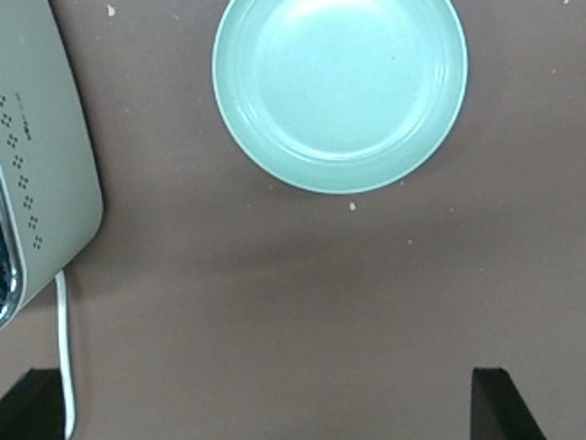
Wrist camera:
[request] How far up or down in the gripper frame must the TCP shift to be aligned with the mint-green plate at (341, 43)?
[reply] Up 9.0 centimeters
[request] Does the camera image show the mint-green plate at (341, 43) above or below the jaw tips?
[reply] Above
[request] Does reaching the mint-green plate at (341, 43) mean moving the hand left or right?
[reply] Right
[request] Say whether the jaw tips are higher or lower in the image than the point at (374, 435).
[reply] Higher
